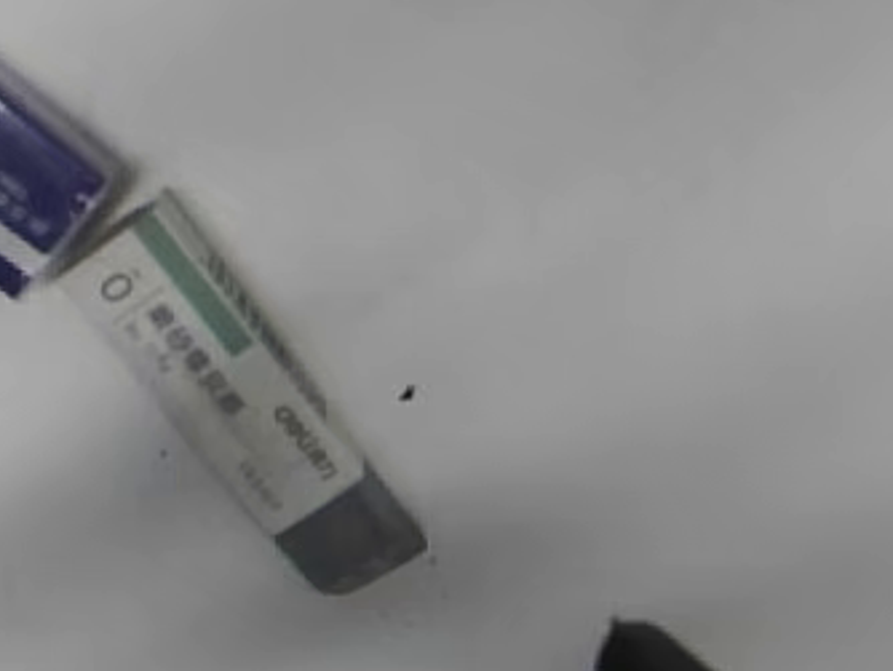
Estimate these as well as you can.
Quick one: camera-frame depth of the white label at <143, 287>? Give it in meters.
approx. 0.173m
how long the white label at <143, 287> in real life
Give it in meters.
approx. 0.048m
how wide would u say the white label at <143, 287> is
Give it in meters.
approx. 0.018m
